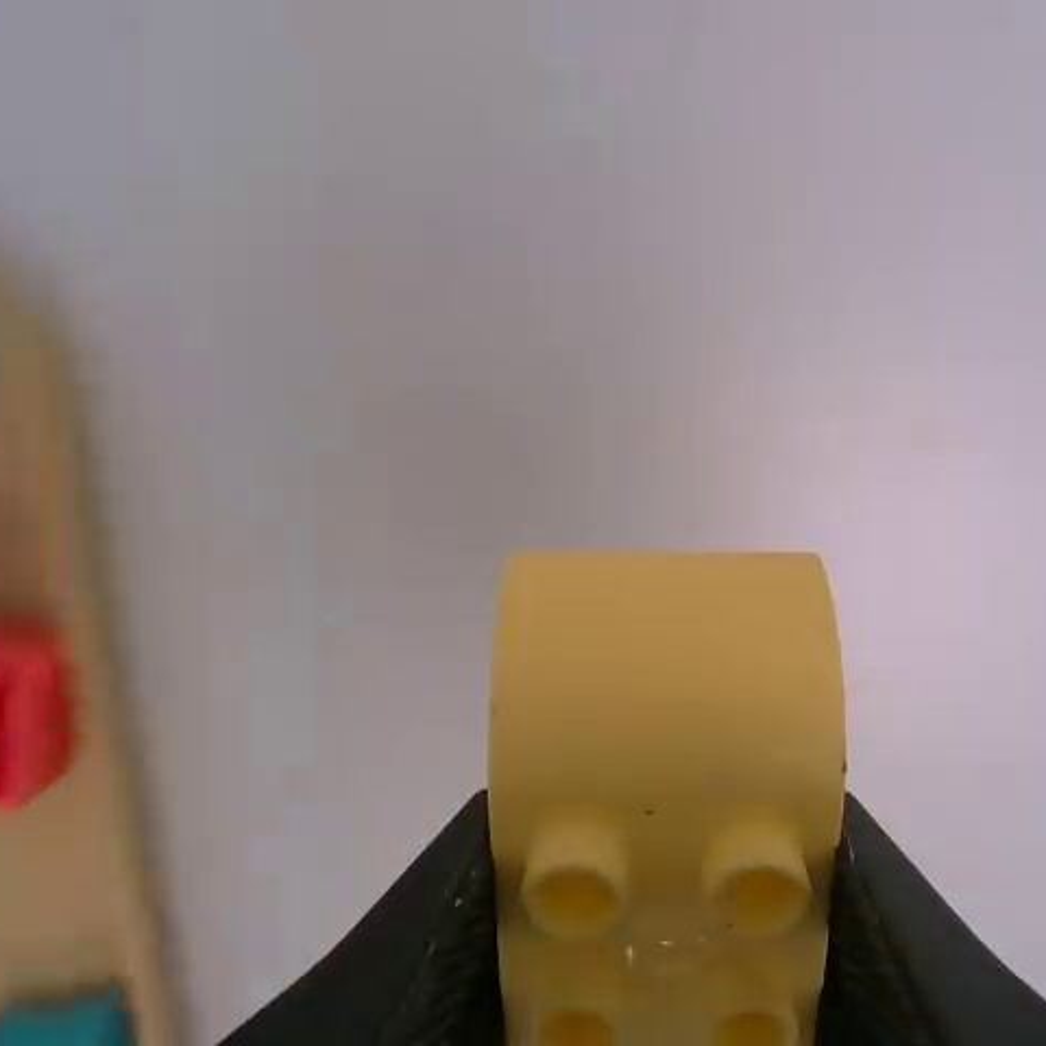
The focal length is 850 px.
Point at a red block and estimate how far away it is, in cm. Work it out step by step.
Location: (22, 707)
Edges: (5, 615), (5, 807)
Span in pixels = 807 − 615 = 192 px
True span ≈ 4.2 cm
Depth = focal length × true span ÷ span in pixels = 850 × 4.2 ÷ 192 = 18.6 cm
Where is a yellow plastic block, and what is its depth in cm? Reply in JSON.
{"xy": [663, 674], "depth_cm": 7.3}
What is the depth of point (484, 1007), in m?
0.079
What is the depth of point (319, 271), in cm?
17.6
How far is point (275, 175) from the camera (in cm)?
17.2
